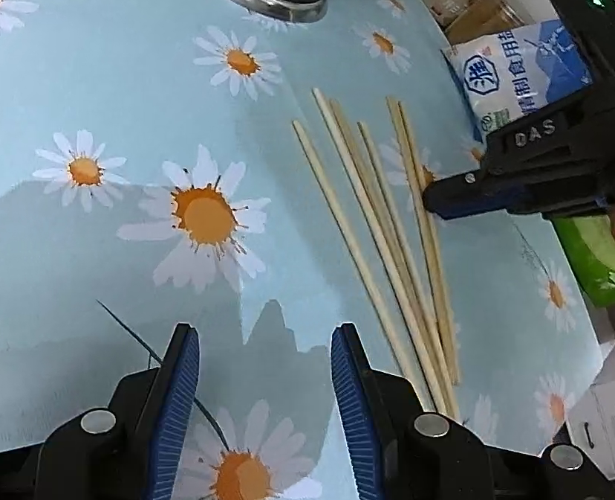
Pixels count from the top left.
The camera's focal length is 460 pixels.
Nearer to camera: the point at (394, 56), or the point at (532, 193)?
the point at (532, 193)
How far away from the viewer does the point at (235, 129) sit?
about 213 mm
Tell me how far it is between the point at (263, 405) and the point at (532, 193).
about 181 mm
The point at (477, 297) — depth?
about 265 mm
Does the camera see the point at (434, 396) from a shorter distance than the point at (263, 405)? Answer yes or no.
no
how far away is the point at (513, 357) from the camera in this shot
about 263 mm
